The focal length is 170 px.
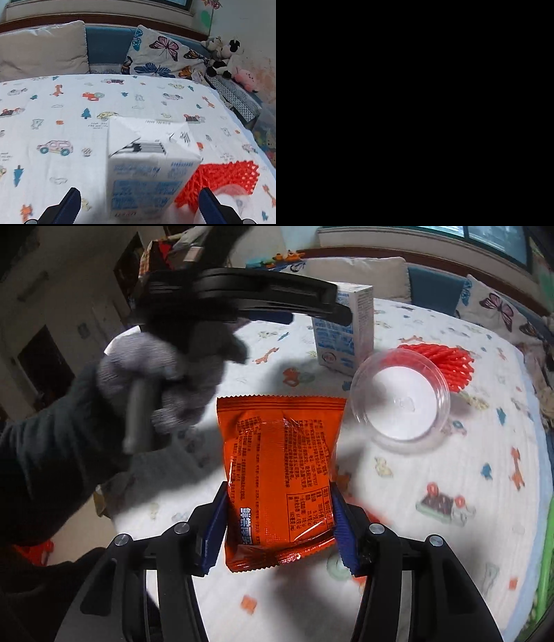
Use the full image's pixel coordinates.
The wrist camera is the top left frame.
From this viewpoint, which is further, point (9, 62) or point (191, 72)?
point (191, 72)

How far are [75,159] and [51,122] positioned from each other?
0.09m

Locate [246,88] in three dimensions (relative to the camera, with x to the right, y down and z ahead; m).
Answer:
(0.761, -0.206, 1.031)

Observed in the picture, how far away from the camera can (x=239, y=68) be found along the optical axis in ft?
3.57

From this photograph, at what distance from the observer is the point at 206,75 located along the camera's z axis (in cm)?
124.3

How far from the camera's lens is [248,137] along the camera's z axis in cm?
33.9

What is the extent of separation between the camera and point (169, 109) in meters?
0.35

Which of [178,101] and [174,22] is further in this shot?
[174,22]

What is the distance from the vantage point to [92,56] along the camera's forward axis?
41.23 inches

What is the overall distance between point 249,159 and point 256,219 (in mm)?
133

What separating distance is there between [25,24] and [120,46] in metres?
0.84

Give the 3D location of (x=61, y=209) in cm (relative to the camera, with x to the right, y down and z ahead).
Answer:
(-4.2, 5.0, 7.3)

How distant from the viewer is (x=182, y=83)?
0.49 metres

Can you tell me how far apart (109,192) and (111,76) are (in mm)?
365

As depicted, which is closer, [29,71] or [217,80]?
[29,71]

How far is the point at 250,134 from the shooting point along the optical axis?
35.0 cm

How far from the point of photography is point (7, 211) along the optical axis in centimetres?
12.7
